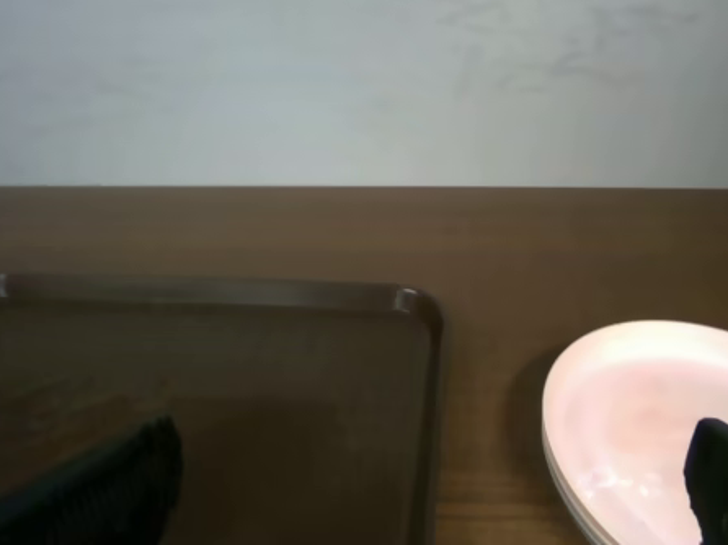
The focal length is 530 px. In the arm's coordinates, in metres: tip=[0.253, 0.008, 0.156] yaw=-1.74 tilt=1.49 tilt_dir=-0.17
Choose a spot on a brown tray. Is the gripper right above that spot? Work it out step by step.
Brown tray: pixel (289, 367)
Going straight down, the gripper lands: below the picture
Offset right in the picture ≈ -0.101 m
Offset up in the picture ≈ 0.204 m
Picture right, in the arm's axes = (cos(yaw), sin(yaw)) = (cos(-1.74), sin(-1.74)) = (-0.168, -0.986)
Picture up, in the arm's axes = (-sin(yaw), cos(yaw)) = (0.986, -0.168)
Move = offset right × picture right + offset up × picture up = -0.101 × (-0.168, -0.986) + 0.204 × (0.986, -0.168) = (0.218, 0.065) m
Goal = tip + move = (0.253, 0.008) + (0.218, 0.065) = (0.471, 0.073) m
Length of the move = √(0.218² + 0.065²) = 0.227 m
Lined up (within 0.02 m)? 0.227 ≥ 0.02, so no
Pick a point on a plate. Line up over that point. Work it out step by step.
Plate: pixel (652, 374)
Going straight down, the gripper lands: below the picture
Offset right in the picture ≈ 0.134 m
Offset up in the picture ≈ 0.186 m
Picture right, in the arm's axes = (cos(yaw), sin(yaw)) = (cos(-1.74), sin(-1.74)) = (-0.168, -0.986)
Picture up, in the arm's axes = (-sin(yaw), cos(yaw)) = (0.986, -0.168)
Move = offset right × picture right + offset up × picture up = 0.134 × (-0.168, -0.986) + 0.186 × (0.986, -0.168) = (0.161, -0.163) m
Goal = tip + move = (0.253, 0.008) + (0.161, -0.163) = (0.414, -0.155) m
Length of the move = √(0.161² + (-0.163)²) = 0.229 m
Lined up already (within 0.02 m)? 0.229 ≥ 0.02, so no
